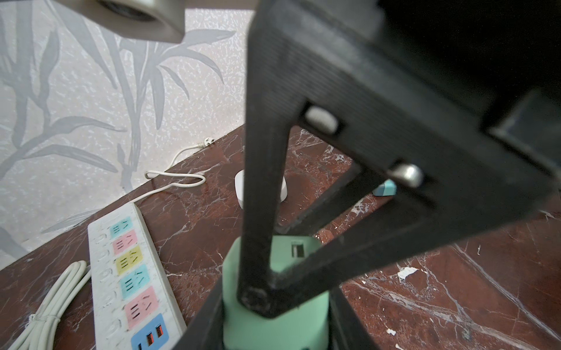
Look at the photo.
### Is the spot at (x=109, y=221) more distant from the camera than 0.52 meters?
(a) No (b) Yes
(a) No

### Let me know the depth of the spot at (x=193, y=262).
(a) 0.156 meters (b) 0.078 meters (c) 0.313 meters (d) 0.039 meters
(c) 0.313 meters

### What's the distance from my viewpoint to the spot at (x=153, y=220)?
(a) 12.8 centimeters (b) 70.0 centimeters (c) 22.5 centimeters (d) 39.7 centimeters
(d) 39.7 centimeters

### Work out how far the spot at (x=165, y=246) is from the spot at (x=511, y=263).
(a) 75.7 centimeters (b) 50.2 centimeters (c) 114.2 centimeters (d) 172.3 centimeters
(b) 50.2 centimeters

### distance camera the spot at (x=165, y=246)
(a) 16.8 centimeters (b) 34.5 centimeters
(b) 34.5 centimeters

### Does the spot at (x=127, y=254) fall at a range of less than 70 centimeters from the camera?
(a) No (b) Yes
(b) Yes

